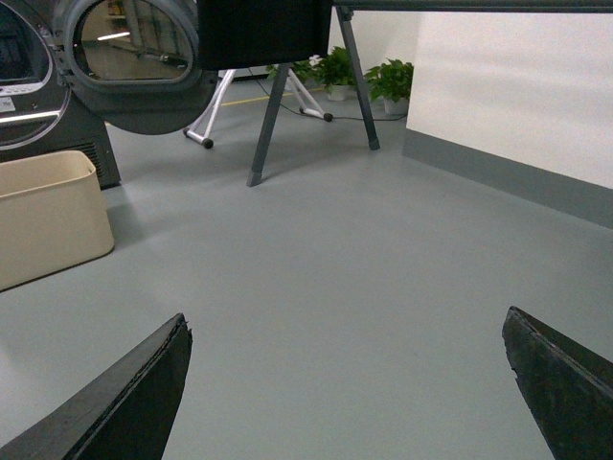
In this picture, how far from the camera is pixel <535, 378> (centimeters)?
8.7 cm
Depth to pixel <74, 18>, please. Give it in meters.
1.144 m
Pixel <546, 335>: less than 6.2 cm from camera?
Nope
